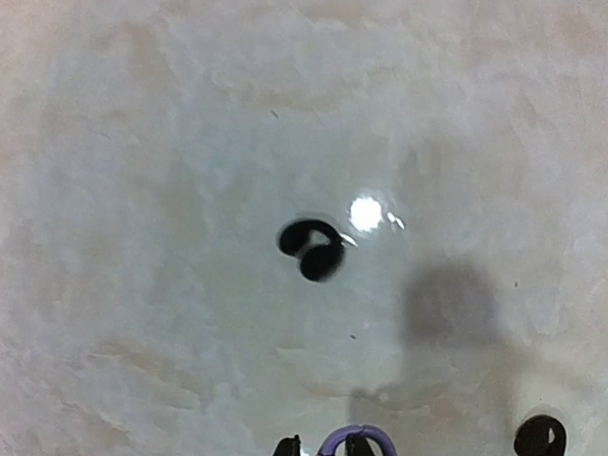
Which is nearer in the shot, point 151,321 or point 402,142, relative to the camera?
point 402,142

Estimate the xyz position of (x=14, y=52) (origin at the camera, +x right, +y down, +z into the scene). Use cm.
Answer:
(-22.7, -14.0, 24.2)

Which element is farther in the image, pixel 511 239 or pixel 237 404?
pixel 237 404

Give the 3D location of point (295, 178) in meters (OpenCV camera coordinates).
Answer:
(-0.004, -0.022, 0.177)

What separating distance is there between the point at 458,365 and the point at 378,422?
0.04 m

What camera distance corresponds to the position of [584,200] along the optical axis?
5.73 inches

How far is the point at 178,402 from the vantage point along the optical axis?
0.18 meters

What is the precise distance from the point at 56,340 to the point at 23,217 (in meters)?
0.08

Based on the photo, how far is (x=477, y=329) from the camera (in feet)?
0.50

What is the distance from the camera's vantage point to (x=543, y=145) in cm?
15.2

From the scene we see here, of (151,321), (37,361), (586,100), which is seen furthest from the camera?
(37,361)

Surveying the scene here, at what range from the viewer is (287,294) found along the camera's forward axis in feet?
0.57

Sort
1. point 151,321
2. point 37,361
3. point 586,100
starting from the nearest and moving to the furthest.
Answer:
point 586,100 → point 151,321 → point 37,361

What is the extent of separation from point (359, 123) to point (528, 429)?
0.15m

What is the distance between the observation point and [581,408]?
0.450ft

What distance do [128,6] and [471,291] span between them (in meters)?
0.25

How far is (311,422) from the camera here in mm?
166

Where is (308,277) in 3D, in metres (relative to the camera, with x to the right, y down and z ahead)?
(0.002, 0.021, 0.167)

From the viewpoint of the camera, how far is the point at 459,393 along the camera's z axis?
152 mm

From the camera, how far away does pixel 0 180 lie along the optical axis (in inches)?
9.05

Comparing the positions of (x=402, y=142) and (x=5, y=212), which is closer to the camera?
(x=402, y=142)

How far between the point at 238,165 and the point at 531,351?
0.15 metres

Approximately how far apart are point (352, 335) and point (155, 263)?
101mm
